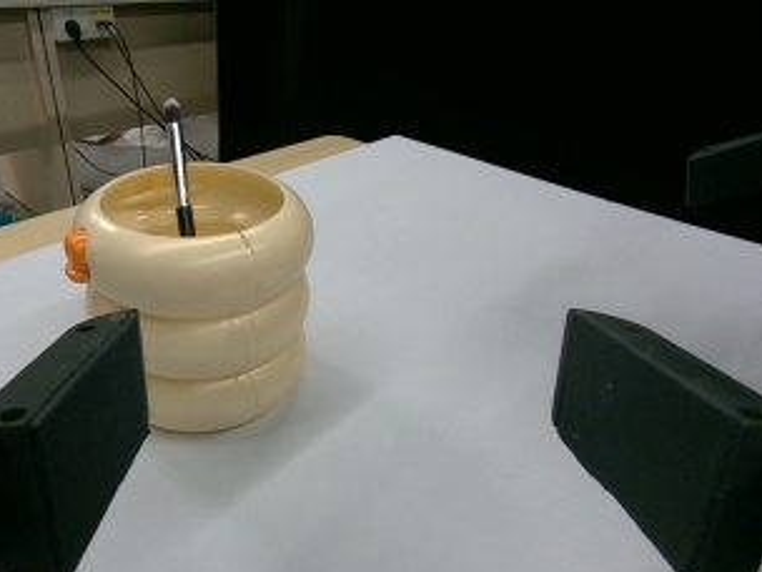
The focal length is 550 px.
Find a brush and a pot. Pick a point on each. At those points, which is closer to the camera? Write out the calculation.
Brush: pixel (176, 161), depth ≈ 24.9 cm
Pot: pixel (196, 294), depth ≈ 20.7 cm
Compare the depths: 20.7 < 24.9
Answer: pot
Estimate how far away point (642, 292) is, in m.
0.384
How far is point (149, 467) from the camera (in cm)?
23.5
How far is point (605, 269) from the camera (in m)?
0.409
